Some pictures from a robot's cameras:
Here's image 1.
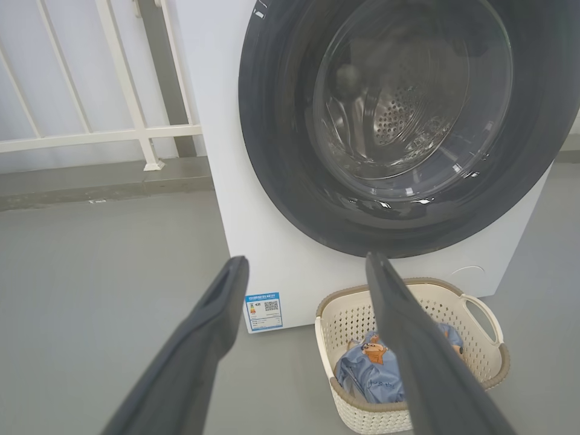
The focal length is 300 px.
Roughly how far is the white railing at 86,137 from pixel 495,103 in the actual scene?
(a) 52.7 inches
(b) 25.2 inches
a
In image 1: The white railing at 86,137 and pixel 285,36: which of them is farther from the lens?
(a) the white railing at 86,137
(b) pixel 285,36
a
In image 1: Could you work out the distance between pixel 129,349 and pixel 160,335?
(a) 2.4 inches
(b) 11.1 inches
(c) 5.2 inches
a
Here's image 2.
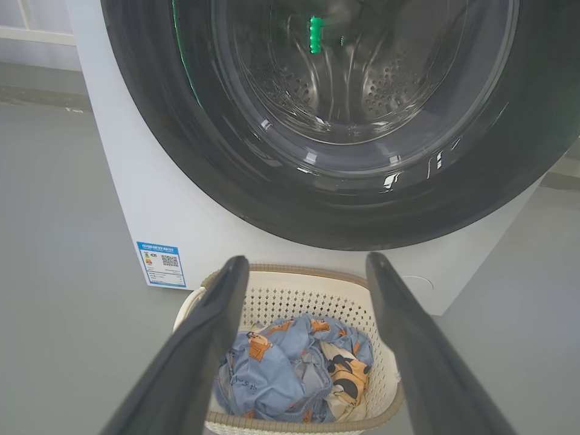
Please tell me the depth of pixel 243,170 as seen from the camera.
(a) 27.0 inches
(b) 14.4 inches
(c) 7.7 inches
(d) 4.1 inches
b
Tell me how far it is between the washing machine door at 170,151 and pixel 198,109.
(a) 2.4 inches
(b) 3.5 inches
a
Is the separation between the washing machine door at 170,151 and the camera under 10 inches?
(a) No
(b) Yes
a
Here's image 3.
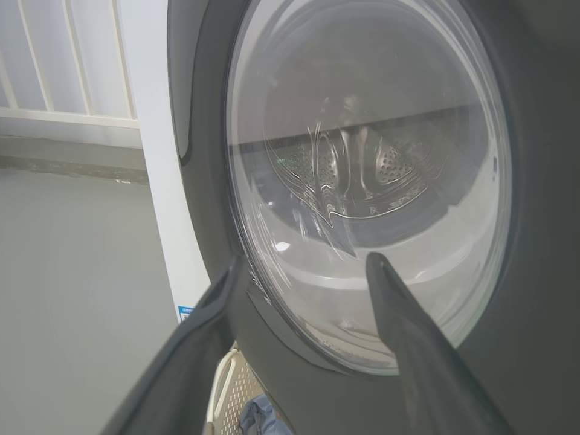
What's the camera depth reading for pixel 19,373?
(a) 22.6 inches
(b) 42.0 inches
a
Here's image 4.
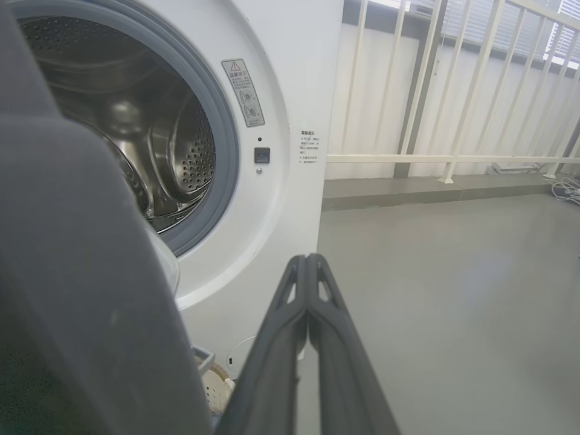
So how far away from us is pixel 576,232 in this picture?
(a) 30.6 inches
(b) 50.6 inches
b
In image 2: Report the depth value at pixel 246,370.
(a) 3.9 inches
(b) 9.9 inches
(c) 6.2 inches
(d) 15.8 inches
d
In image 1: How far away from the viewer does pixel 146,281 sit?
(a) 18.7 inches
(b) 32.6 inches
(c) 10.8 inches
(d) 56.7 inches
b
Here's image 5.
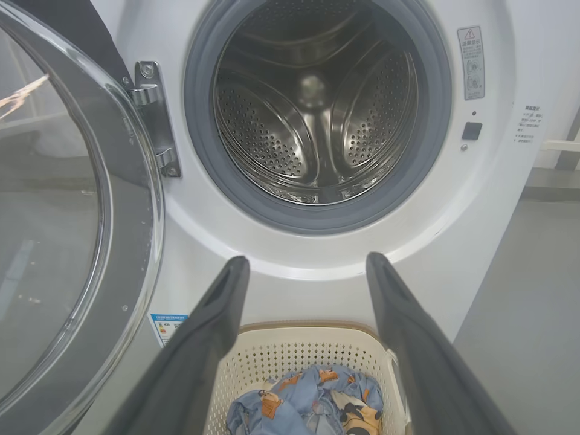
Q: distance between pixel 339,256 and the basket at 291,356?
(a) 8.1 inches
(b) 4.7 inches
a
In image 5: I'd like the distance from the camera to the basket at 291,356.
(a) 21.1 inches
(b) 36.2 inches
a
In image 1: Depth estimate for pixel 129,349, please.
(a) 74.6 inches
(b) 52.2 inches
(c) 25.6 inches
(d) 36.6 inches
c
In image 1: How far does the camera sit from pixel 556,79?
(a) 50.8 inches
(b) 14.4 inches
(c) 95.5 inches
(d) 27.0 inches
b
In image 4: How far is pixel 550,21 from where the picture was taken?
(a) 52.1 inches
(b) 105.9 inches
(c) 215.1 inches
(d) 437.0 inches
a
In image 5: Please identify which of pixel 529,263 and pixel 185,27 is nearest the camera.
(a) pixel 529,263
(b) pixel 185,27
b
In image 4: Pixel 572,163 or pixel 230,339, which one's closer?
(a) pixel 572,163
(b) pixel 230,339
b
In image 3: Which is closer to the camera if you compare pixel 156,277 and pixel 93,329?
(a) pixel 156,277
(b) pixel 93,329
b
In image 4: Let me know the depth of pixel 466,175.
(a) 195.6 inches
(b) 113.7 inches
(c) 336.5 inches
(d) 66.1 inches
d
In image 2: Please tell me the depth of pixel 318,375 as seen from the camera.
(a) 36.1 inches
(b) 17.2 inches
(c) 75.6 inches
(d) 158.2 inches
b
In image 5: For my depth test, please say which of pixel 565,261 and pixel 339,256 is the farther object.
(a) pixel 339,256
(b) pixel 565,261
b
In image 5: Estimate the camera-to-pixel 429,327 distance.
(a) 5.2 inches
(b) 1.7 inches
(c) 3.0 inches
c
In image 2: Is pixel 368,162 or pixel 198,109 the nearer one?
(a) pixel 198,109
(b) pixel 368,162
a
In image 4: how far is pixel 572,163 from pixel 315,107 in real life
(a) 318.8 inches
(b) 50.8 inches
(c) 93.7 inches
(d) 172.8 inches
c
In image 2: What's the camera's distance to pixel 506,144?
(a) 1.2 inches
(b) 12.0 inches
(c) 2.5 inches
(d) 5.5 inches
b
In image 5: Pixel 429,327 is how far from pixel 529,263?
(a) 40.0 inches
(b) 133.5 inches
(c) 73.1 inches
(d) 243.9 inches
a
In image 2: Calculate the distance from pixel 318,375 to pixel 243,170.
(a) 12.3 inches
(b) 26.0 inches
a
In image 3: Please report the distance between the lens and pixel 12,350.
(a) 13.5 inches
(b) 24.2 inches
b
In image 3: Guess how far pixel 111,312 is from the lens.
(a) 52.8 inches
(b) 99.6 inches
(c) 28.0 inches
c
